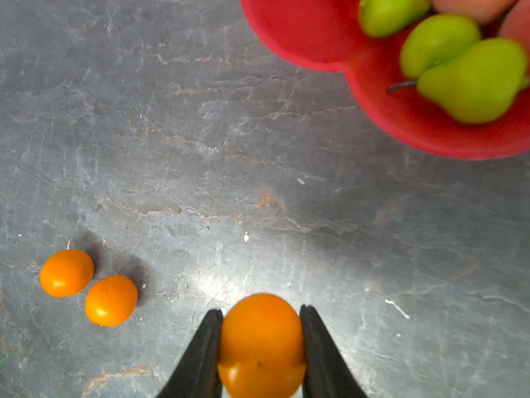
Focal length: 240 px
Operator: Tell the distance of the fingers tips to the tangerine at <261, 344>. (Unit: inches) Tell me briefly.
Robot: Close to 0.8 inches.
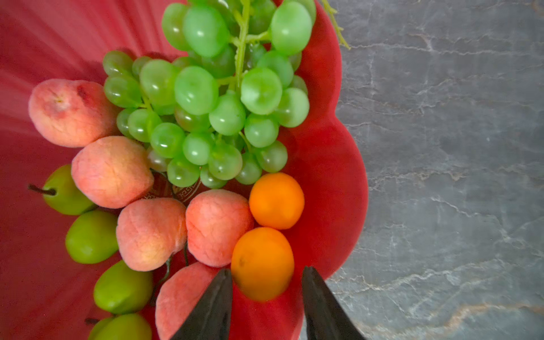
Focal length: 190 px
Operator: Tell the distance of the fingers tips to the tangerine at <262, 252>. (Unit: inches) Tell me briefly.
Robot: Close to 0.6 inches.
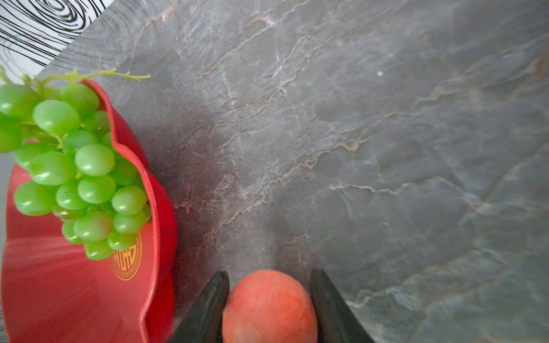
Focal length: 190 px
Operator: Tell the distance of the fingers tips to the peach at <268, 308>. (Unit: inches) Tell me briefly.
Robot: Close to 0.8 inches.
